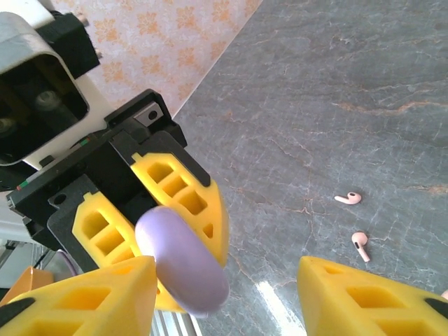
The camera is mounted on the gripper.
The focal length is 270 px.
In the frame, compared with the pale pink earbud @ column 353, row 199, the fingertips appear lower.
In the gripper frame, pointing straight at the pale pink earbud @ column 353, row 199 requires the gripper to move down.
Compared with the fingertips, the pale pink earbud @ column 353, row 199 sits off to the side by 155 mm to the right.
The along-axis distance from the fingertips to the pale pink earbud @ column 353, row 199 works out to 213 mm.
